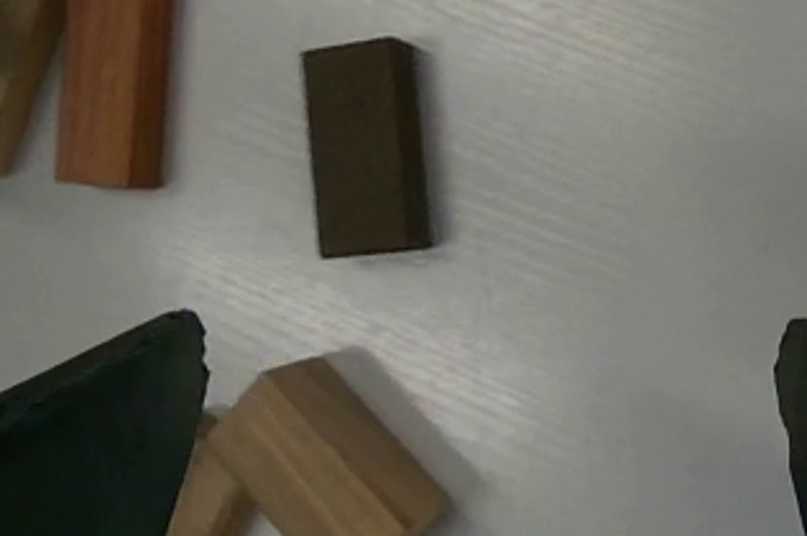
Edge to edge, how wide is the dark brown block at pixel (369, 179)? (in cm) Tell me briefly. 3 cm, roughly.
Give an estimate of the overall length of the dark brown block at pixel (369, 179). (in cm) Tell me briefly. 6 cm.
how far away is the dark brown block at pixel (369, 179) from the camera in this shot
(in cm) Tell me briefly. Estimated at 28 cm.
